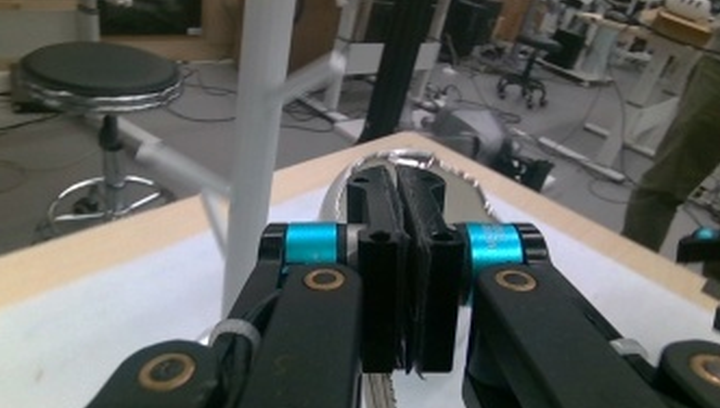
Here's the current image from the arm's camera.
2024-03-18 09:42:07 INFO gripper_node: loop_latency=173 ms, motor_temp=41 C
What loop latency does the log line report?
173 ms
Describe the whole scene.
A black robot gripper with bright blue metallic parts reaches over a table with a white surface and a pale wooden edge, with a shiny silver object behind its jaws. Beyond the table is a cluttered room with a round stool, desks, a wheeled chair and cables on the floor. Part of a person's legs can be seen on the right.
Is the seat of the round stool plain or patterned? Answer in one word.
Plain
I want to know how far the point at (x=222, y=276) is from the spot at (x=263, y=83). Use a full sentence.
The actual distance between the point at (x=222, y=276) and the spot at (x=263, y=83) is close to 0.211 metres.
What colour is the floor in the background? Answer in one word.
Grey
